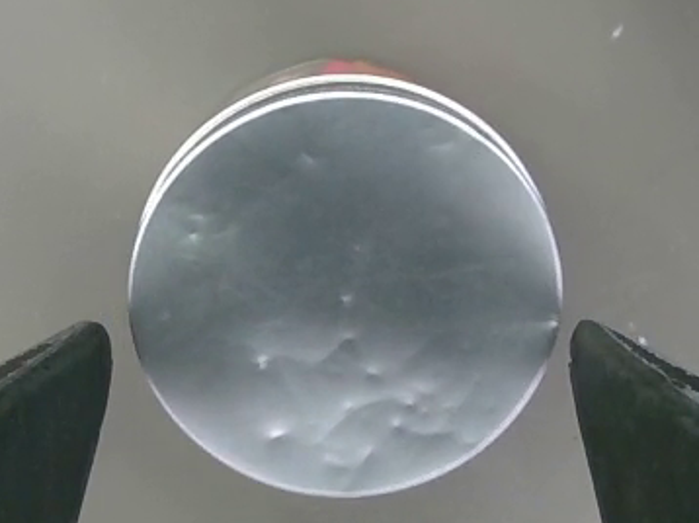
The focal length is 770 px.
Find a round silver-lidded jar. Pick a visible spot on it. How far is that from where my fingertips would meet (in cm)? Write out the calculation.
Where the fingertips would meet: at (340, 344), depth: about 14.9 cm
Round silver-lidded jar: at (348, 291), depth: about 14.7 cm
Ahead = object depth - fingertip depth = 14.7 - 14.9 = -0.2 cm
Right of the fingertips: about 0.2 cm
Down from the fingertips: about -1.0 cm
Straight-line distance = sqrt(ahead^2 + right^2 + down^2) = sqrt((-0.2)^2 + 0.2^2 + (-1.0)^2) = 1.0 cm
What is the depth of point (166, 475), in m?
0.232
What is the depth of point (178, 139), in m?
0.202
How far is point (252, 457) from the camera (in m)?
0.154
